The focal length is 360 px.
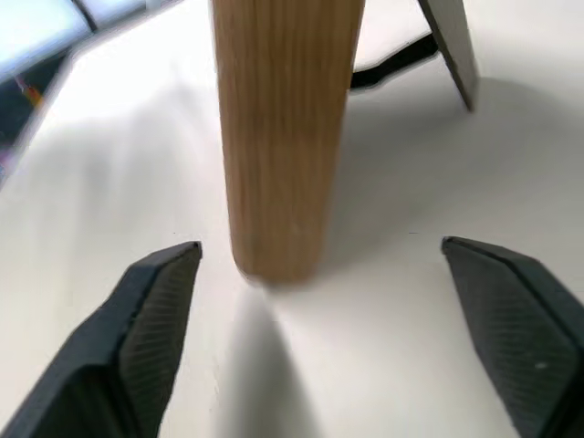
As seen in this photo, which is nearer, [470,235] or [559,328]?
[559,328]

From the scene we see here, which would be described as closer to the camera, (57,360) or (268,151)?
(57,360)

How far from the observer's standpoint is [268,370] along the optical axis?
104 mm

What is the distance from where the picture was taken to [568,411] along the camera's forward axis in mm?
62

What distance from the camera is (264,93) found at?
8.4 centimetres

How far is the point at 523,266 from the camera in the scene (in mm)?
73

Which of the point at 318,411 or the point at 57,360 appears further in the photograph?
the point at 318,411

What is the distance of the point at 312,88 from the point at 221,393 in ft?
0.282

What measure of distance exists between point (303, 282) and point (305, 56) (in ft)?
0.227

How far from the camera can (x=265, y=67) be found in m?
0.081

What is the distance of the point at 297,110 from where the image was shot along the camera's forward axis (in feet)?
0.282

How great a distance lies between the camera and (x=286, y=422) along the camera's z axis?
9.3cm

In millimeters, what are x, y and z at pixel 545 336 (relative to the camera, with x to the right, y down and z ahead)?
(45, 21, 62)

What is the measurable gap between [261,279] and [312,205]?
0.035 m

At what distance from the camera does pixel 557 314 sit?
0.202 feet

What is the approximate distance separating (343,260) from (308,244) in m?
0.015

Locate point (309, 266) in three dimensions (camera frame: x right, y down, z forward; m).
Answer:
(0.007, 0.016, 0.119)

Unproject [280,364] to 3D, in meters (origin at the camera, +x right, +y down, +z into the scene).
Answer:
(-0.002, 0.042, 0.104)

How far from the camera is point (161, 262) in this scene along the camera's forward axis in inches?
3.07

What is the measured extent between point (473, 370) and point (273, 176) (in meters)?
0.068
